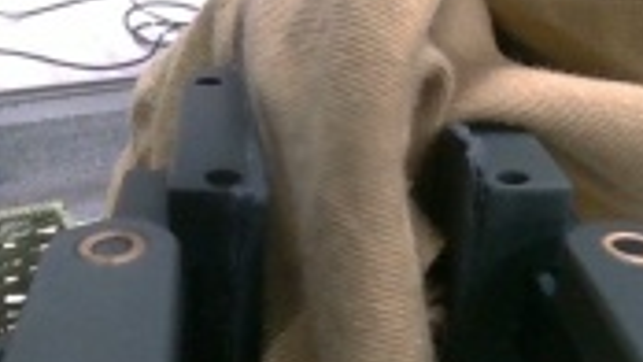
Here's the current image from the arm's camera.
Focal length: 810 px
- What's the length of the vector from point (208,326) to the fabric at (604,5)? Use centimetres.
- 7.5 centimetres
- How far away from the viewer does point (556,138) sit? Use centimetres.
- 10.5 centimetres
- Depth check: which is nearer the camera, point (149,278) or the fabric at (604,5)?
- point (149,278)
